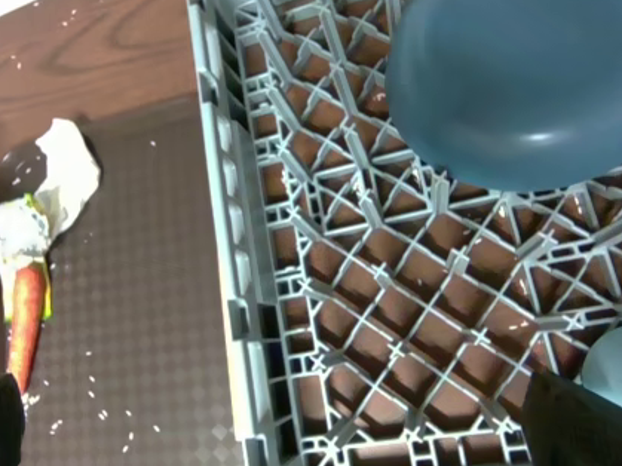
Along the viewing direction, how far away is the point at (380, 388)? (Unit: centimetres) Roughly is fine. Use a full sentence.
From the lens, the point at (380, 388) is about 39 centimetres away.

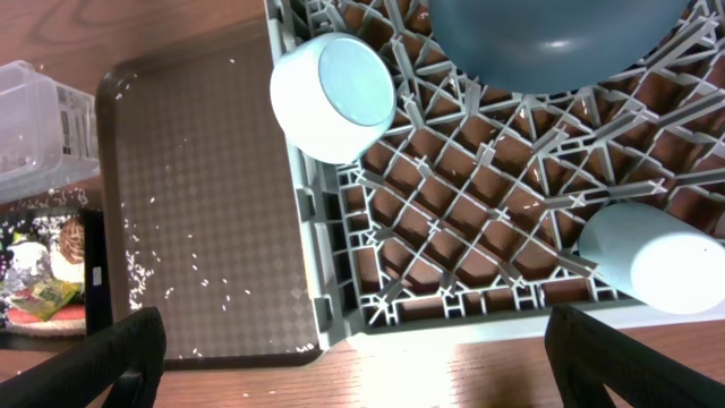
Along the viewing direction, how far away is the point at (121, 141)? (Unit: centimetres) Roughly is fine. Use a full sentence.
From the lens, the point at (121, 141) is about 50 centimetres away.

